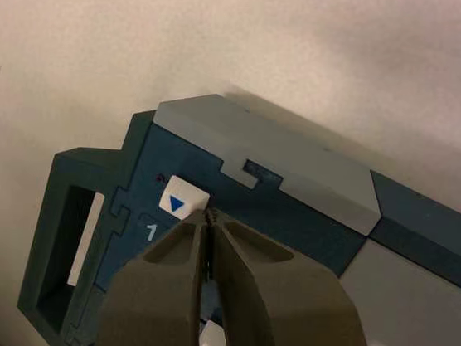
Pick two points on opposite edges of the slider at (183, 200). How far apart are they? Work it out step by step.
True size ≈ 1.6 cm
Edges: (175, 216), (192, 185)
Size in the image = √((192 - 175)² + (216 - 185)²) = 35 px
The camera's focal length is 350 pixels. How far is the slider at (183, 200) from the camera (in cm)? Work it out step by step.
Distance = focal length × true size / size in the image = 350 × 1.6 / 35 = 16.0 cm
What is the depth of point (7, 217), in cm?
34.7
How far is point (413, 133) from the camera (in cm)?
19.3
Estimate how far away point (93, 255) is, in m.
0.191
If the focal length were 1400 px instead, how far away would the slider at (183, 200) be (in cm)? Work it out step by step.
Distance = focal length × true size / size in the image = 1400 × 1.6 / 35 = 64.0 cm
